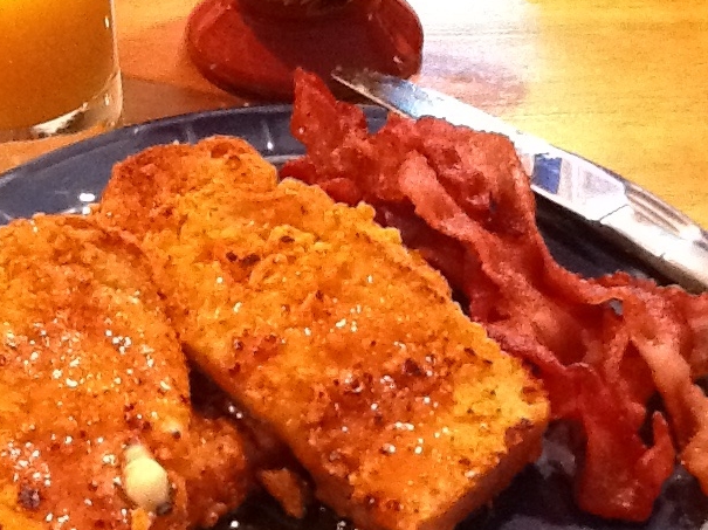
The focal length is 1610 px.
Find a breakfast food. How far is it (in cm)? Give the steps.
Location: (331, 342)
Edges: (138, 156), (489, 496)
Size in the image = √((489 - 138)² + (496 - 156)²) = 489 px
Actual size ≈ 12.0 cm
Depth = focal length · actual size / size in the image = 1610 · 12.0 / 489 = 39.5 cm
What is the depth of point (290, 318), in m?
0.397
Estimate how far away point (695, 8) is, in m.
0.573
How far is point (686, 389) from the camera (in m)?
0.396
